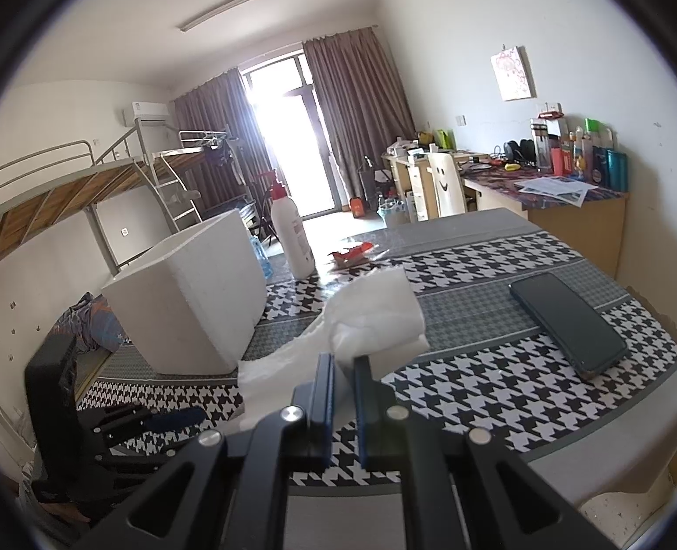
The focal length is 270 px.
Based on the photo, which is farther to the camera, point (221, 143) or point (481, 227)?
point (221, 143)

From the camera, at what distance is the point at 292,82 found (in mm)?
3204

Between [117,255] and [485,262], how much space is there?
308.5 centimetres

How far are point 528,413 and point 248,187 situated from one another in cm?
399.2

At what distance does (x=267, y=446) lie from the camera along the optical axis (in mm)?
59

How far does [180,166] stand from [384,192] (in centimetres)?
253.9

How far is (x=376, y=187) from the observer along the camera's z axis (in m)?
3.24

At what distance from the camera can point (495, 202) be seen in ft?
2.42

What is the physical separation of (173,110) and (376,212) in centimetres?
364.4

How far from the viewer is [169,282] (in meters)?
0.24

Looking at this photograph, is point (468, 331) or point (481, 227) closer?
point (468, 331)

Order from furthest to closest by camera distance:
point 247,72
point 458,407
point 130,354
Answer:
point 247,72 > point 130,354 > point 458,407

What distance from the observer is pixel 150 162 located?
5.336 ft

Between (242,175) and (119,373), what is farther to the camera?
(242,175)

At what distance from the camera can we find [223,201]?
382.3cm

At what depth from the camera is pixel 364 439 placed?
0.07 m

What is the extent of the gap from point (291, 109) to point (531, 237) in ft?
13.04

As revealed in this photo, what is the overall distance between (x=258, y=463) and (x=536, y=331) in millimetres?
284

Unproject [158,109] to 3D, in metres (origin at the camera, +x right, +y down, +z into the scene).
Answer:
(-2.566, -2.414, 2.634)

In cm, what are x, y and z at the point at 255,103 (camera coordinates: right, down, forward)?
(-125.5, -261.5, 332.7)

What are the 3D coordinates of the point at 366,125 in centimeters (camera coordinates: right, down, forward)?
(37.7, -209.4, 333.5)

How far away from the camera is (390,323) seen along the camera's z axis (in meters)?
0.12

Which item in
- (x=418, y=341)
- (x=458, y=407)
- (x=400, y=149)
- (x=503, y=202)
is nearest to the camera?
(x=418, y=341)
